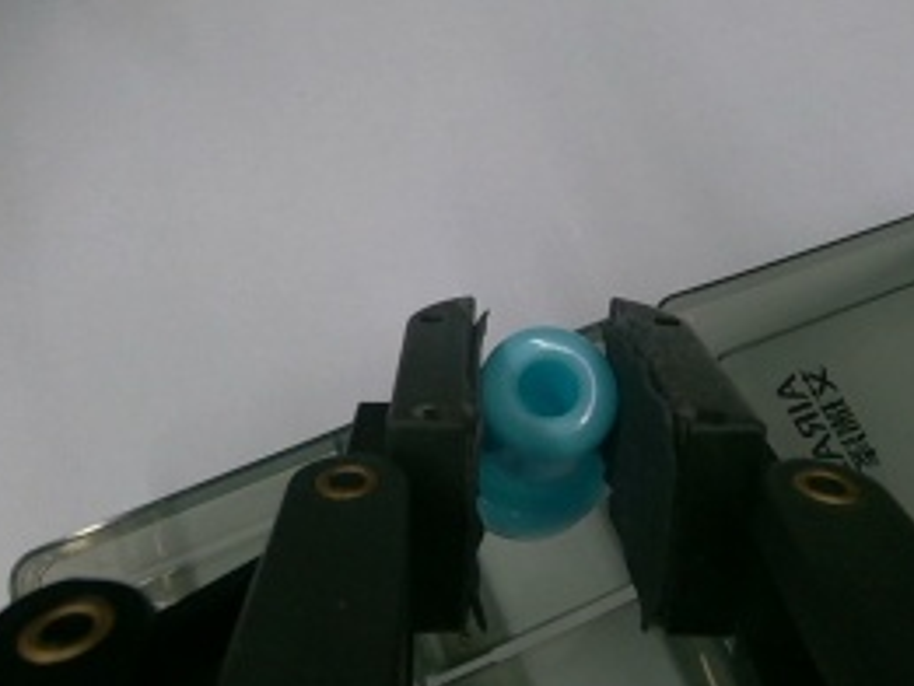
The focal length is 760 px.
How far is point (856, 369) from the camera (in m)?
0.183
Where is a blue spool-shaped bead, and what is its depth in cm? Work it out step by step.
Pixel: (551, 400)
Edges: (544, 534), (551, 332)
Apparent size = √((551 - 544)² + (534 - 332)²) = 202 px
Physical size ≈ 2.6 cm
Depth = focal length × physical size / apparent size = 760 × 2.6 / 202 = 9.8 cm
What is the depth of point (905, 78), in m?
0.234
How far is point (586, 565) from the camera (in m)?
0.175
